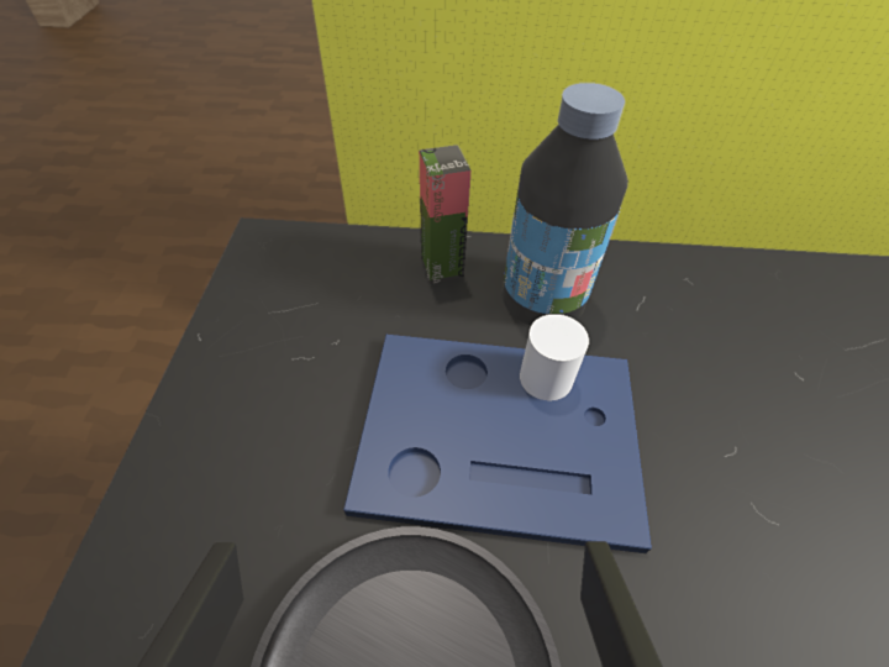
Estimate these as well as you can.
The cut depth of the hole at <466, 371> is 0.007 meters.
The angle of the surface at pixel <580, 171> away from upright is 30 deg.
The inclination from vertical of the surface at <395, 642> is 90 deg.
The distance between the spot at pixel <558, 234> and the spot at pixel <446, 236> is 0.082 meters.
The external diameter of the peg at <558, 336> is 0.031 meters.
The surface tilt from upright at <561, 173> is 30 deg.
